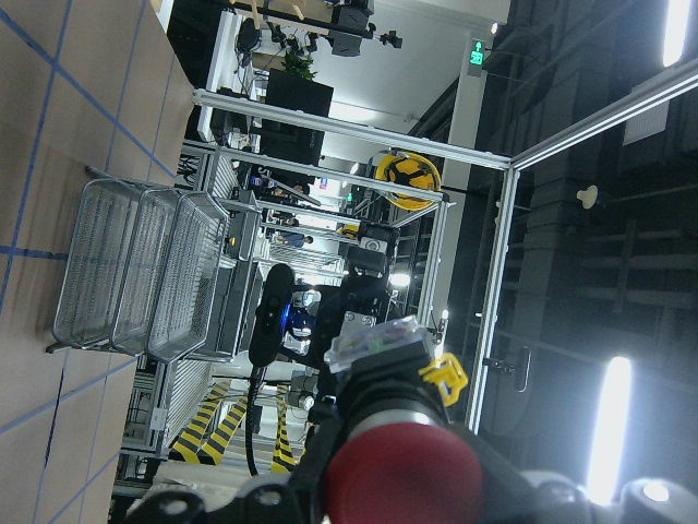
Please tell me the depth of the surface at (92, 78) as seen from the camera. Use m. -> 0.742m
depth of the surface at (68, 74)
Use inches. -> 26.3in
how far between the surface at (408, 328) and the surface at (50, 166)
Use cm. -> 66.4cm
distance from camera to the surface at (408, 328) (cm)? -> 18.1cm
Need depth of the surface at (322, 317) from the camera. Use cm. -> 38.2cm
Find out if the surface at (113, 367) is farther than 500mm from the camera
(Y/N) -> Y
